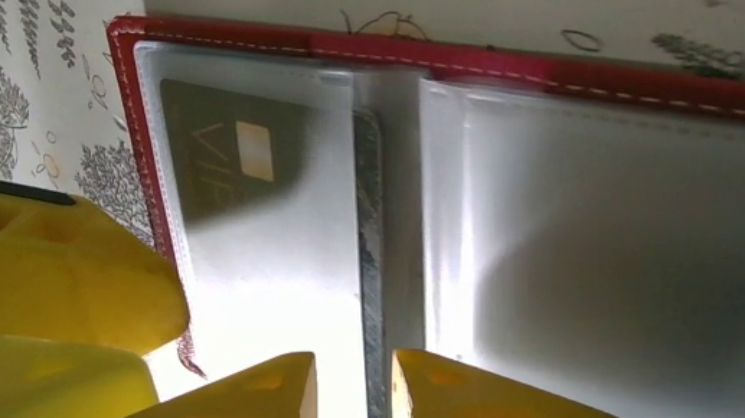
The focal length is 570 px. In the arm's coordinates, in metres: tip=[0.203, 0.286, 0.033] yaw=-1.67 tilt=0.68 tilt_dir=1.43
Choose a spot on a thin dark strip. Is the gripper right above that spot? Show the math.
Thin dark strip: pixel (371, 293)
Where the gripper would land: (406, 329)
Error right in the image ≈ -0.008 m
Error up in the image ≈ 0.005 m
Image right, in the arm's axes = (cos(yaw), sin(yaw)) = (cos(-1.67), sin(-1.67)) = (-0.099, -0.995)
Image up, in the arm's axes = (-sin(yaw), cos(yaw)) = (0.995, -0.099)
Move = error right × image right + error up × image up = -0.008 × (-0.099, -0.995) + 0.005 × (0.995, -0.099) = (0.006, 0.007) m
Target = tip + move = (0.203, 0.286) + (0.006, 0.007) = (0.209, 0.293) m
Length of the move = √(0.006² + 0.007²) = 0.009 m
Lined up (within 0.02 m)? 0.009 < 0.02, so yes
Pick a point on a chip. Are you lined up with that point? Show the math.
Chip: pixel (255, 152)
Where the gripper would land: (406, 329)
Error right in the image ≈ -0.034 m
Error up in the image ≈ 0.028 m
Image right, in the arm's axes = (cos(yaw), sin(yaw)) = (cos(-1.67), sin(-1.67)) = (-0.099, -0.995)
Image up, in the arm's axes = (-sin(yaw), cos(yaw)) = (0.995, -0.099)
Move = error right × image right + error up × image up = -0.034 × (-0.099, -0.995) + 0.028 × (0.995, -0.099) = (0.031, 0.031) m
Target = tip + move = (0.203, 0.286) + (0.031, 0.031) = (0.234, 0.317) m
Length of the move = √(0.031² + 0.031²) = 0.044 m
Lined up (within 0.02 m)? 0.044 ≥ 0.02, so no
